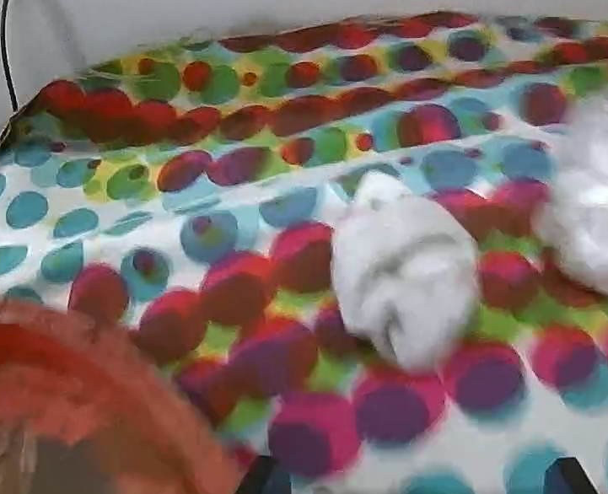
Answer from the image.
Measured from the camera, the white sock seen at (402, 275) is 15.5 cm away.
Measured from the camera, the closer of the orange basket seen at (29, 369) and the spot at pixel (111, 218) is the orange basket seen at (29, 369).
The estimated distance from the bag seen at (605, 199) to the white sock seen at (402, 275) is 7.6 cm.
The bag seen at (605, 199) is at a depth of 15.3 cm.
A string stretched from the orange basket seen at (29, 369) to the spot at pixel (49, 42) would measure 20.6 cm.
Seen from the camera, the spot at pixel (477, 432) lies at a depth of 15.2 cm.
